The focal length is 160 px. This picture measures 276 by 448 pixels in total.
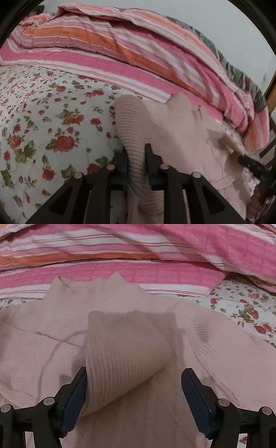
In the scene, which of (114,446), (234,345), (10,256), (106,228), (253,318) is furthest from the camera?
(10,256)

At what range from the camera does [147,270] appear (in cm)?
27.5

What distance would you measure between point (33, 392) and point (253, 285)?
17.08 inches

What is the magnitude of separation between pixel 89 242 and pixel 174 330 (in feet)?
0.765

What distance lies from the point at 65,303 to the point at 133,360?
0.572 feet

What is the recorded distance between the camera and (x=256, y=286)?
271mm

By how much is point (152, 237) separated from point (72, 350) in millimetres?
221

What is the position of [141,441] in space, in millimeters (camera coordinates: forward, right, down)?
(114, 3, 90)

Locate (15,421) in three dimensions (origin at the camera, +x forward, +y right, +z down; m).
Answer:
(0.054, -0.061, 0.044)

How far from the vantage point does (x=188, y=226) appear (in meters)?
0.209

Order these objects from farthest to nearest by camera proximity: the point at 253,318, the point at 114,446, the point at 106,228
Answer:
1. the point at 106,228
2. the point at 253,318
3. the point at 114,446

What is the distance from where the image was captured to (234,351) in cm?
17.3

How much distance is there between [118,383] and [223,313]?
0.632ft

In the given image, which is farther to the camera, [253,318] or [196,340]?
[253,318]

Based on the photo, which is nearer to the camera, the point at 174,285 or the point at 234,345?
the point at 234,345

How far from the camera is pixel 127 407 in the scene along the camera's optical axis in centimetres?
13.7

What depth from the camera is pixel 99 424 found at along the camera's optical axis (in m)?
0.125

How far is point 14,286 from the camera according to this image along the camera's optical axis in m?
0.306

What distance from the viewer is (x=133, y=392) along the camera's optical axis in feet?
0.480

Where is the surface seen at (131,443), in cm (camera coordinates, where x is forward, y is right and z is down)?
(11.4, -0.6, 9.2)

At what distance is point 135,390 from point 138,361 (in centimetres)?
4.0

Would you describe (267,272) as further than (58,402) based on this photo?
Yes

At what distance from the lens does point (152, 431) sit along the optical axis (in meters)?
0.121
